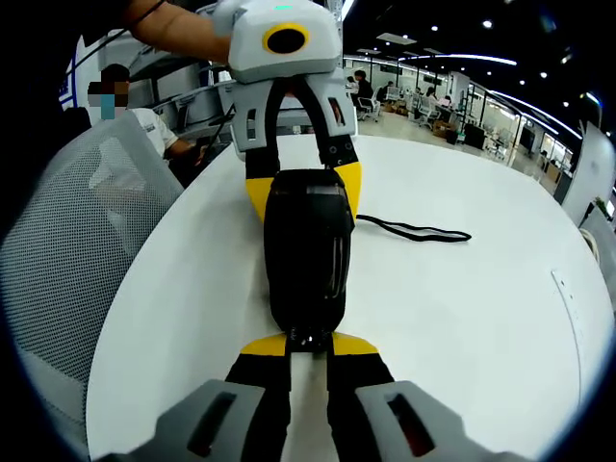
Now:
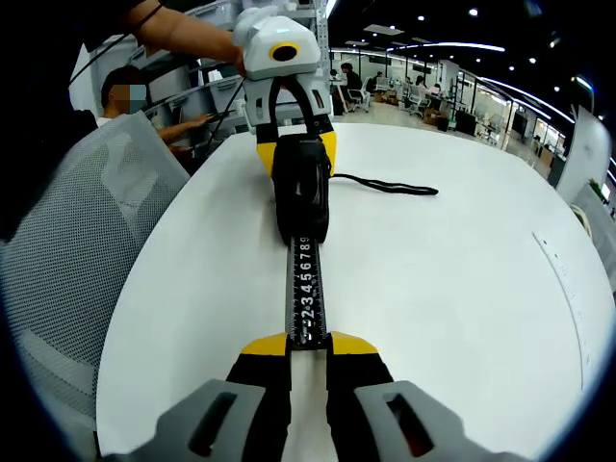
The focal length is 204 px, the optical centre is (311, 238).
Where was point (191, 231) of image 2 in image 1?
[176, 261]
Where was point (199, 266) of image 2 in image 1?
[182, 309]
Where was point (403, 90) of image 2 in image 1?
[413, 101]
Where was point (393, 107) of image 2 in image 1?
[402, 117]
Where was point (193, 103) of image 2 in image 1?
[200, 103]
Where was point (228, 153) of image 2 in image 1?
[225, 166]
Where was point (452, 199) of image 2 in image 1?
[473, 236]
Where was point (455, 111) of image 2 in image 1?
[464, 124]
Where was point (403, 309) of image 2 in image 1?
hidden
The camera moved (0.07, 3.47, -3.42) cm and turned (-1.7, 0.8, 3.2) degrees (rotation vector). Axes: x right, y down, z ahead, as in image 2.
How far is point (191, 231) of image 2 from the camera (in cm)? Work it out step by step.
Same point in image 1: (176, 261)
Lens distortion: too large to triangulate
Estimated depth ~ 20.8 cm
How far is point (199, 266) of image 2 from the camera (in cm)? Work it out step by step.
Same point in image 1: (182, 309)
Lens distortion: too large to triangulate
Estimated depth ~ 17.3 cm
